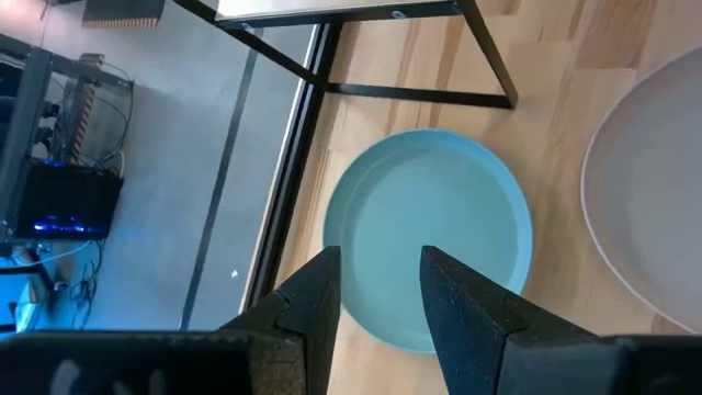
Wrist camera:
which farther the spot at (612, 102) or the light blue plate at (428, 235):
The light blue plate at (428, 235)
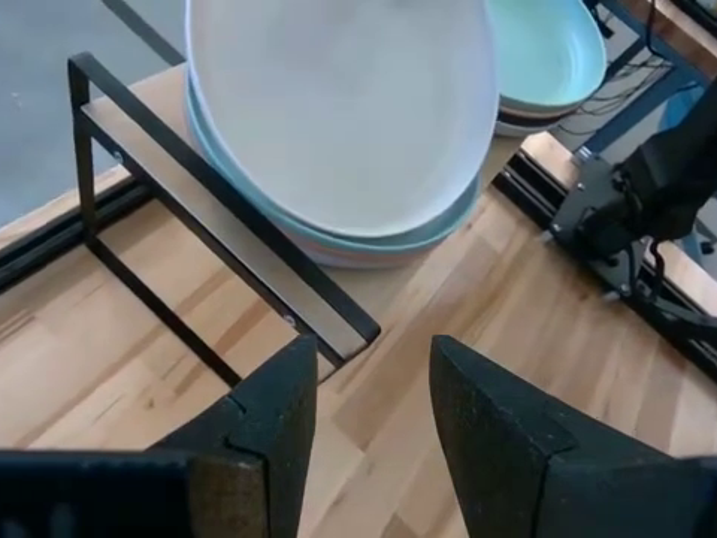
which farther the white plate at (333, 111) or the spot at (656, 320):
The spot at (656, 320)
